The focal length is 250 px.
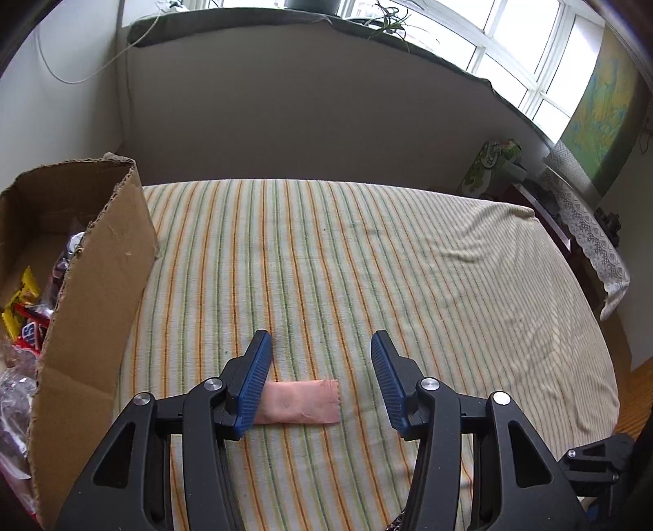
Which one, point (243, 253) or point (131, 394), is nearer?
point (131, 394)

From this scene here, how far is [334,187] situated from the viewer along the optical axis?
0.705ft

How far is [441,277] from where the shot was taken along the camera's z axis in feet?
0.594

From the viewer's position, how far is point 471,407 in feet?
0.216

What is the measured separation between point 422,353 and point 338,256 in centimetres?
8.4

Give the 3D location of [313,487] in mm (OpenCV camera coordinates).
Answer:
(-4, 100, 84)

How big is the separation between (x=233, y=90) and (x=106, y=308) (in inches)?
21.90

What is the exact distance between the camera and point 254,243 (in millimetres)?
158

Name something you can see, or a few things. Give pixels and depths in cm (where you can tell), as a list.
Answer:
- striped cloth (368, 253): 17.6 cm
- pink snack (300, 402): 10.8 cm
- box (98, 293)

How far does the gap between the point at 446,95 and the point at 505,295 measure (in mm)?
637

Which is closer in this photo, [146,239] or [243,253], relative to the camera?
[146,239]

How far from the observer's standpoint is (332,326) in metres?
0.137

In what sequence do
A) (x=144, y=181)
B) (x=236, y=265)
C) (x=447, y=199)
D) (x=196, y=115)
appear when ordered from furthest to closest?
(x=144, y=181) → (x=196, y=115) → (x=447, y=199) → (x=236, y=265)

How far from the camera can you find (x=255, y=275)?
14.5 cm

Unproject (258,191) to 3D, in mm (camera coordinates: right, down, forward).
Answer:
(-50, -64, 190)

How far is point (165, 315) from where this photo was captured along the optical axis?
0.381ft

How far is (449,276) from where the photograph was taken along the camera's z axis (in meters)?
0.184
